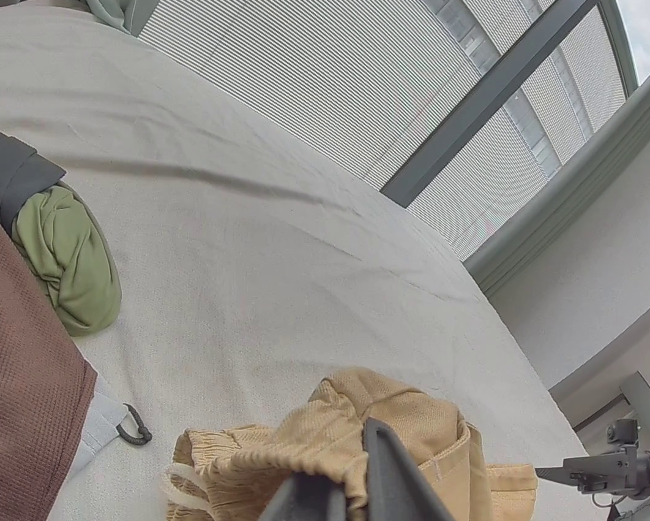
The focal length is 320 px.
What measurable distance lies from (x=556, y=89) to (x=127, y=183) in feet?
6.123

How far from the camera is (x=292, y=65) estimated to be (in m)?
1.067

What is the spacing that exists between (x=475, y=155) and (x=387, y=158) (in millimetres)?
458

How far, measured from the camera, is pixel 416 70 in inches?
46.84

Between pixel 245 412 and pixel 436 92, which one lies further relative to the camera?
pixel 436 92

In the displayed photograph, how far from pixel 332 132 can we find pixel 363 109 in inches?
6.48

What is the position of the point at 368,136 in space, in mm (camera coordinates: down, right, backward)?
(-557, 192, -1355)

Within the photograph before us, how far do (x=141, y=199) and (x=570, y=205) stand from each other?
7.184 feet

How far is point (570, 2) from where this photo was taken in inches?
38.24

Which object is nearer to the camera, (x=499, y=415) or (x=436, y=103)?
(x=499, y=415)

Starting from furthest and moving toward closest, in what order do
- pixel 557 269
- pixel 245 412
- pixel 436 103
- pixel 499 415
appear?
pixel 557 269, pixel 436 103, pixel 499 415, pixel 245 412

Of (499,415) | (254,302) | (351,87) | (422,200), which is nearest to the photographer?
(254,302)

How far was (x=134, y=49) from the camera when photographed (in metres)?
0.704

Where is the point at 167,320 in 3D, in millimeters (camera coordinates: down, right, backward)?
(57, -151, -286)

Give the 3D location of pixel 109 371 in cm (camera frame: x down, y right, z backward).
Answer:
(8.7, -17.2, -21.9)

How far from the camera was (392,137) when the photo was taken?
1389 mm

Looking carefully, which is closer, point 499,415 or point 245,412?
point 245,412

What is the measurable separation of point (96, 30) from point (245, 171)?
61.7cm

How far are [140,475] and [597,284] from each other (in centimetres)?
226.1

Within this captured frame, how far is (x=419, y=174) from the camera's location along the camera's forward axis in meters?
1.438

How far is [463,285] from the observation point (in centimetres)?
116.4

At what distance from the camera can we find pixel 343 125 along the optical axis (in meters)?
1.290

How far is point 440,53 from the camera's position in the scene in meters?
1.153
